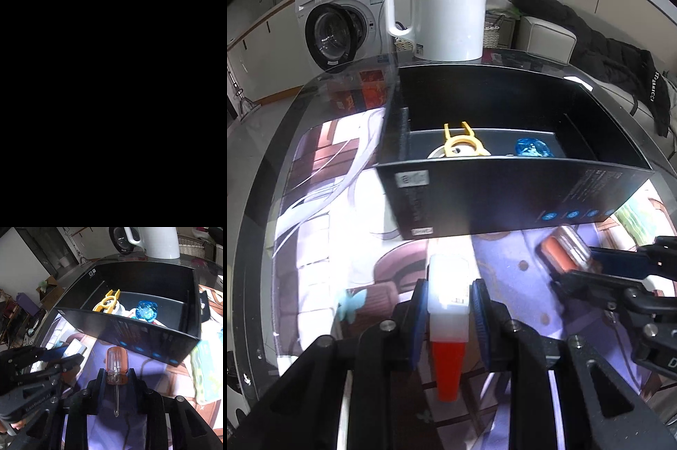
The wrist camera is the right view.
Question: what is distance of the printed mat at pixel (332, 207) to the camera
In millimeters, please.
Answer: Maybe 152 millimeters.

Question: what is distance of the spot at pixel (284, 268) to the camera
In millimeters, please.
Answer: Maybe 125 millimeters.

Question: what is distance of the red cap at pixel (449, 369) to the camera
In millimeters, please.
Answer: Maybe 97 millimeters.

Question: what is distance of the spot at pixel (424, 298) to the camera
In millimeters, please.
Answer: Maybe 101 millimeters.

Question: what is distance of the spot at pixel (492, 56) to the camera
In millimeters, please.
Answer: Maybe 349 millimeters.

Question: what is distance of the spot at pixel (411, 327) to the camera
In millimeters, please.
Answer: Maybe 78 millimeters.

